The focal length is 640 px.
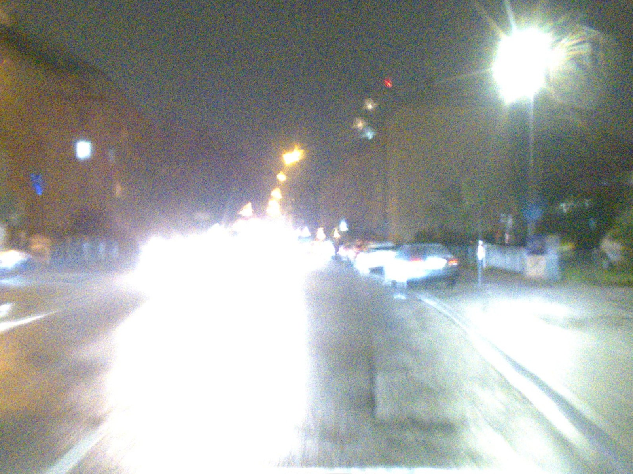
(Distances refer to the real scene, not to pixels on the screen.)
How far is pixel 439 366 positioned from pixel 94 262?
3196 centimetres

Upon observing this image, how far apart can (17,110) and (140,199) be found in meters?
24.5

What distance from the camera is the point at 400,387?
6.78 metres

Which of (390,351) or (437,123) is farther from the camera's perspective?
(437,123)

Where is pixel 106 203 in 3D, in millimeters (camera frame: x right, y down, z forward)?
(-19787, -3039, 60906)

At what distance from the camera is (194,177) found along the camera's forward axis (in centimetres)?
4849

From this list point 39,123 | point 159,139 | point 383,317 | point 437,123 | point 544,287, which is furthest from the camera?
point 437,123

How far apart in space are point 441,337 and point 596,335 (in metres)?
2.56

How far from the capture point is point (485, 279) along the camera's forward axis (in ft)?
67.4

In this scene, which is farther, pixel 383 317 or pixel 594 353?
pixel 383 317

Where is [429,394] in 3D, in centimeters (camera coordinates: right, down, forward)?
(116, 153, 651)

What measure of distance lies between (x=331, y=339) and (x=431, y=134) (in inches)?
2386

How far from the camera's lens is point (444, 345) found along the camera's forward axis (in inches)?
373

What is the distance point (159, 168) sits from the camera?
48.8 metres

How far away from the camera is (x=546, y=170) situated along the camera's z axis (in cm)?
2463

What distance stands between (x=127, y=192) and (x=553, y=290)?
56825mm

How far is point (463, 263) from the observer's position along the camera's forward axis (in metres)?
21.1

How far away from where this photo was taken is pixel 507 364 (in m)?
7.75

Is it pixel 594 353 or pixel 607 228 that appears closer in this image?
pixel 594 353

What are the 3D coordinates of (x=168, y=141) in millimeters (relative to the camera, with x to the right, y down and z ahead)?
(-11089, -6818, 48227)

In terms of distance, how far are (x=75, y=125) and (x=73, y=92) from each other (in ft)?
10.0

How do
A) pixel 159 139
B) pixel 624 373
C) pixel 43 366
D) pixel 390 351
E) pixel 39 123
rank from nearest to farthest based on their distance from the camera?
pixel 624 373 → pixel 43 366 → pixel 390 351 → pixel 159 139 → pixel 39 123

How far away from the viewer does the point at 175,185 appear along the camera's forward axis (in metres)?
50.4
